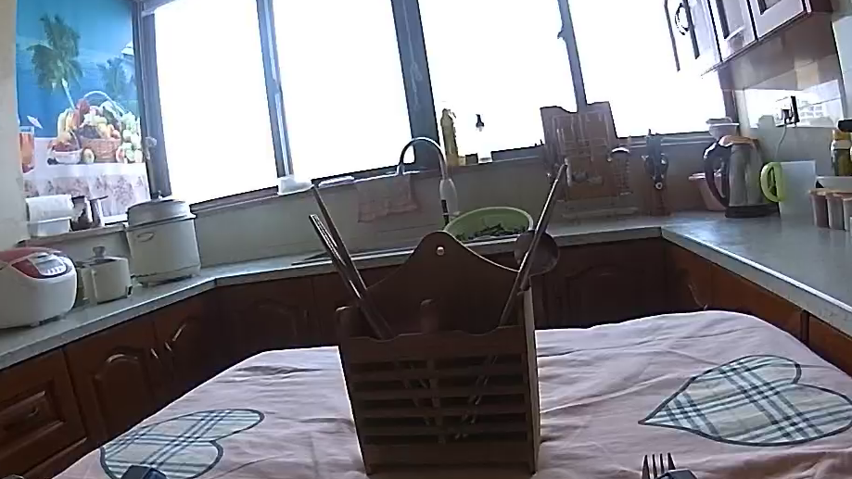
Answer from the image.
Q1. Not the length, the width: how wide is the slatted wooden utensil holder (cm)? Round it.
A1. The slatted wooden utensil holder is roughly 15 centimetres across.

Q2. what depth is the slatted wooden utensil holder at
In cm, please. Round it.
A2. From the viewpoint of this photo, the slatted wooden utensil holder is 43 centimetres away.

